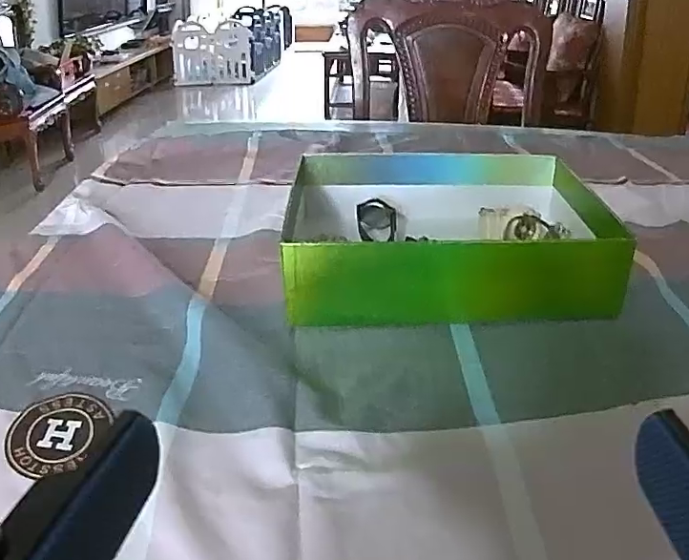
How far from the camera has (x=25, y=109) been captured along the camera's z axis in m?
2.717

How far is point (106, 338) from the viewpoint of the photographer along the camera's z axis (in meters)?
0.440

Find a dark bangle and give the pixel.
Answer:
(376, 218)

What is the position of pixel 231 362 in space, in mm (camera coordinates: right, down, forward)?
(-81, 59, 412)

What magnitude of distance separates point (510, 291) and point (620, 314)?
11.1cm

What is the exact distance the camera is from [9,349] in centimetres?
42.2

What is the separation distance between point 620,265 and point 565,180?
0.168 meters

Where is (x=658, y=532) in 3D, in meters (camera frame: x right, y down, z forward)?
(0.170, 0.144, 0.270)

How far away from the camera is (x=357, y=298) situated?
0.440 meters

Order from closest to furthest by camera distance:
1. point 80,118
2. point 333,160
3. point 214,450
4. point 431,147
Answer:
point 214,450, point 333,160, point 431,147, point 80,118

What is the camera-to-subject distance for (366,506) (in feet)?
1.005

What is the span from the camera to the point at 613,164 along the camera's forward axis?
0.787m

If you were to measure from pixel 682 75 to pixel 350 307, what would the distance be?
94.02 inches

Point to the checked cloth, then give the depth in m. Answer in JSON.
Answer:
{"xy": [394, 500], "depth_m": 0.309}

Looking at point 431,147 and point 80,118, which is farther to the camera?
point 80,118

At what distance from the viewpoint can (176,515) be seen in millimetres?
297

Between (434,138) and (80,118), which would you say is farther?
(80,118)

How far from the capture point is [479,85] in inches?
47.11

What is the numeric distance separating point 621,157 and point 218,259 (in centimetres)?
62.8
